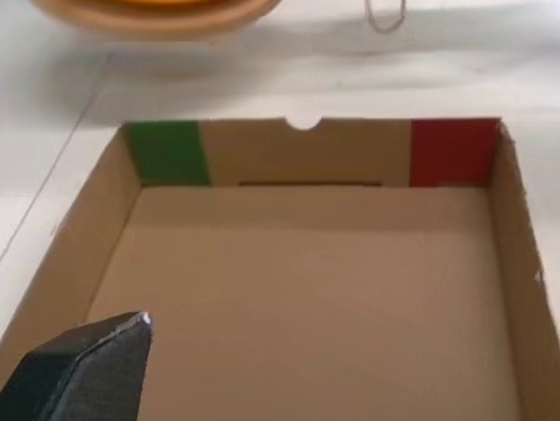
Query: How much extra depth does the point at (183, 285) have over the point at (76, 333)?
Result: 24.9 cm
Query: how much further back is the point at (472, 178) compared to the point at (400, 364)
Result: 8.6 cm
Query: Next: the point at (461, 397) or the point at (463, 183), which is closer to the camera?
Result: the point at (461, 397)
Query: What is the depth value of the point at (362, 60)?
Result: 49.9 cm
